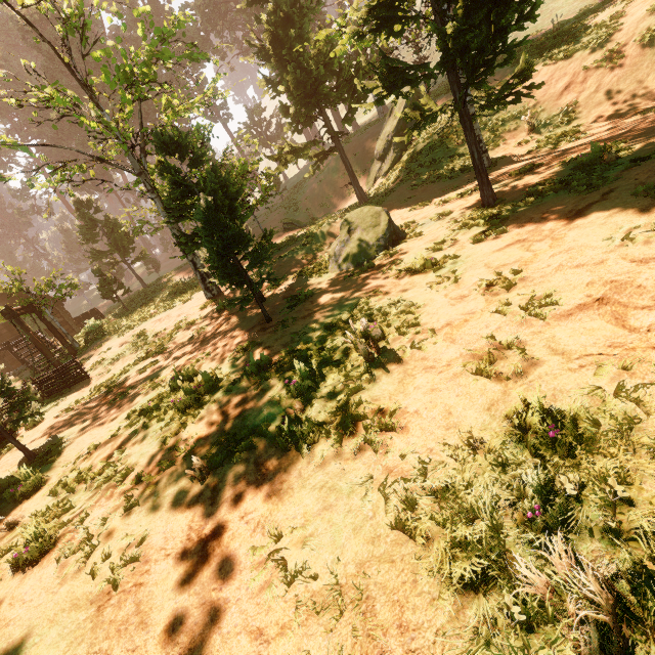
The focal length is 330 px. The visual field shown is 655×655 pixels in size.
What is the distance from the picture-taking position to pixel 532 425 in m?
2.99

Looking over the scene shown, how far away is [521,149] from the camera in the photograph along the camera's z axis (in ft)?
46.0

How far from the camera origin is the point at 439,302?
5977 mm

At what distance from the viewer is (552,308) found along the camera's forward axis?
4.39 m

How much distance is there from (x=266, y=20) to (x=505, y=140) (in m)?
12.9

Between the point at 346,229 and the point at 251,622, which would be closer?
the point at 251,622

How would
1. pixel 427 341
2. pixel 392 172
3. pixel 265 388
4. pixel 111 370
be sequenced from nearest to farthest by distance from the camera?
pixel 427 341
pixel 265 388
pixel 111 370
pixel 392 172

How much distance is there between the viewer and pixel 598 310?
3961 millimetres

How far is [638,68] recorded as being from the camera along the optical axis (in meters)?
12.5

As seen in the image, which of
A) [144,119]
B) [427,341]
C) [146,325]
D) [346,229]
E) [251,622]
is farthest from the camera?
[144,119]

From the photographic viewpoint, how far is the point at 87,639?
324 centimetres

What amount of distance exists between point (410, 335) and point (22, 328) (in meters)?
17.1

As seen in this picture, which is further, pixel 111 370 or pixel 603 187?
pixel 111 370

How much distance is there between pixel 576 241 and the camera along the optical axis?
560 cm

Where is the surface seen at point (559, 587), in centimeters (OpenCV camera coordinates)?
(147, 165, 207)

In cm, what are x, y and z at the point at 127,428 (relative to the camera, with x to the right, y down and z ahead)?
(-450, 227, 736)

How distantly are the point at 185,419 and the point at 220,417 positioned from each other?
101 cm

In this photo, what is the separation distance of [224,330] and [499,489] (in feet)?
33.0

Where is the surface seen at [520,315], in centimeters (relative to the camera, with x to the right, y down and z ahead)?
(266, -16, 452)

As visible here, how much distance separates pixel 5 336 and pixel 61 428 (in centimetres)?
2289

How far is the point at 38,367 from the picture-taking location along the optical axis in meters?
19.1

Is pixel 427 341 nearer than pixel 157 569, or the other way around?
pixel 157 569

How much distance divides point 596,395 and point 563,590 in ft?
5.76
